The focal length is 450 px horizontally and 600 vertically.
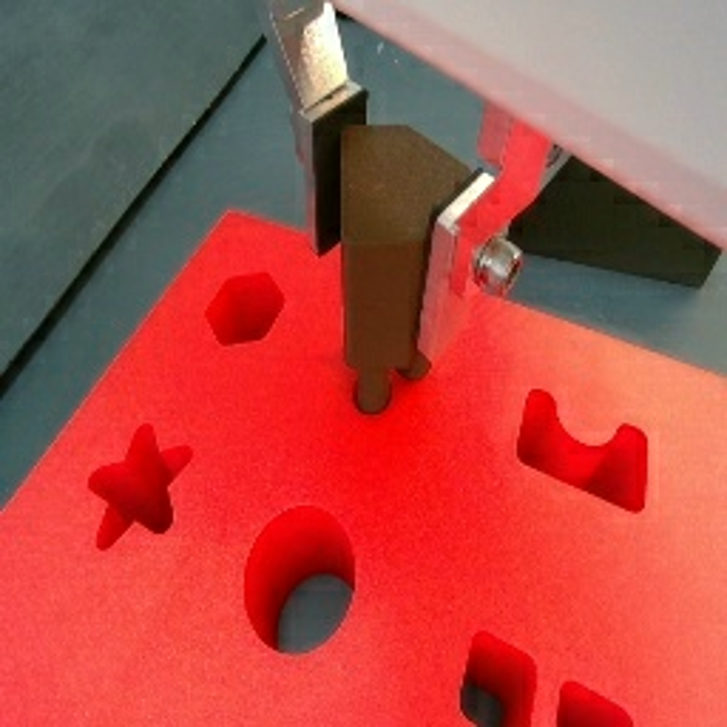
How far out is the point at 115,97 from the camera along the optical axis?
1.055ft

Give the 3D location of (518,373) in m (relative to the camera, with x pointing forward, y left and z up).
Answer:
(0.169, -0.062, -0.002)

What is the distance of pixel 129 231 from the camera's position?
31.3 centimetres

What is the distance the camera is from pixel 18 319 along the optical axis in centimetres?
25.8

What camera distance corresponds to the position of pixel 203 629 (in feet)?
0.429

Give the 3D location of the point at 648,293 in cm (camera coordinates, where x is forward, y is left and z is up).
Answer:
(25.1, -16.7, 3.1)

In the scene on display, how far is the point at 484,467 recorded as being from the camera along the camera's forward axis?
0.151 meters

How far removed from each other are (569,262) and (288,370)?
186mm

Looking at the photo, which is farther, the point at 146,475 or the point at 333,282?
the point at 333,282

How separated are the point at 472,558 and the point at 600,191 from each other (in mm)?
179

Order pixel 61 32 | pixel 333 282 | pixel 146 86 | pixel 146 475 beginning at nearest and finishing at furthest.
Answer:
pixel 146 475 → pixel 333 282 → pixel 61 32 → pixel 146 86

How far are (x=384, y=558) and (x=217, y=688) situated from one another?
2.16 inches

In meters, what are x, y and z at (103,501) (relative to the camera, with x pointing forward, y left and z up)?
(0.155, 0.088, -0.035)

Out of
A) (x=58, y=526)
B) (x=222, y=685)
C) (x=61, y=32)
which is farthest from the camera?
(x=61, y=32)

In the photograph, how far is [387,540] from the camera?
0.141 m

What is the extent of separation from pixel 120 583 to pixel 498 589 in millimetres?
117

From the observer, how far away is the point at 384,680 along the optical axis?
0.399 ft

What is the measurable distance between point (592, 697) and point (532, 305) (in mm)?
167

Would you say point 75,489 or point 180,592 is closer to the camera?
point 180,592

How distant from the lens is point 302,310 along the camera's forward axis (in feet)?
0.628

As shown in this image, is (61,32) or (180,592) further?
(61,32)

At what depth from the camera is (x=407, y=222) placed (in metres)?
0.115

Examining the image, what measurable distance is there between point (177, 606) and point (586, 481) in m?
0.146
